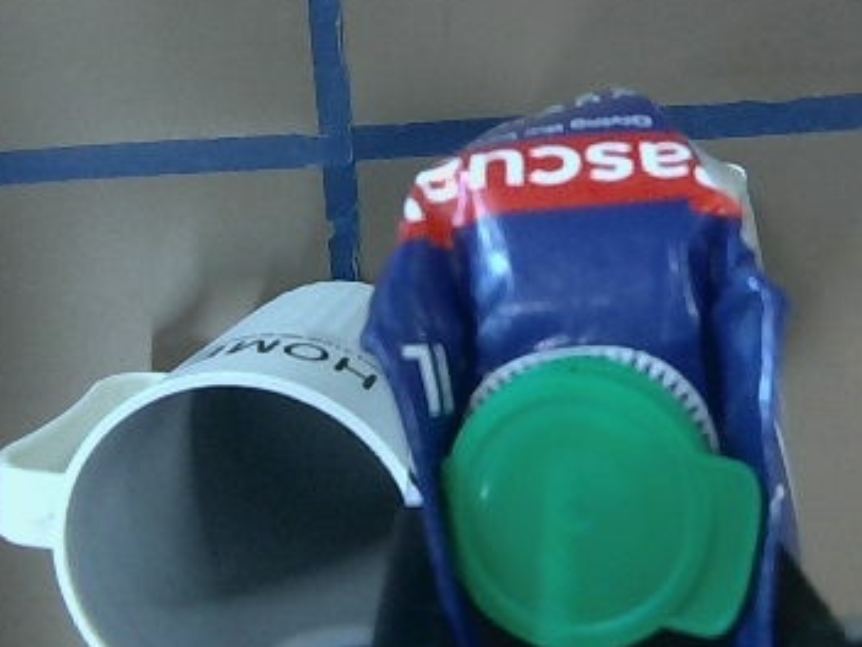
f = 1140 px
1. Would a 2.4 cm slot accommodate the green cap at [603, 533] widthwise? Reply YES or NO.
NO
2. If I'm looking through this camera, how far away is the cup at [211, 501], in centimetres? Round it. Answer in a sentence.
The camera sees the cup at [211, 501] at a depth of 31 cm.
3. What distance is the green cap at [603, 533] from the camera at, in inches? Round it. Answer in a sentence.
The green cap at [603, 533] lies at roughly 5 in from the camera.
